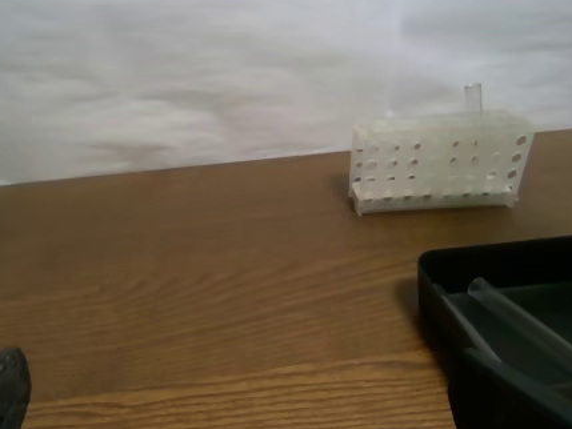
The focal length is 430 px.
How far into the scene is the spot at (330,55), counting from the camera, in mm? Approx. 593 millimetres.
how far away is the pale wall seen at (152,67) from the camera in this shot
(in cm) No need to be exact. Approx. 55 centimetres.
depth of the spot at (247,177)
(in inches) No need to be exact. Approx. 23 inches.
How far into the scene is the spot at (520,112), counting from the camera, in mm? Approx. 698 millimetres.
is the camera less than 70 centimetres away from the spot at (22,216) Yes.
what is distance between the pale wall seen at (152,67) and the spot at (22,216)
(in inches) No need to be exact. Approx. 10 inches.
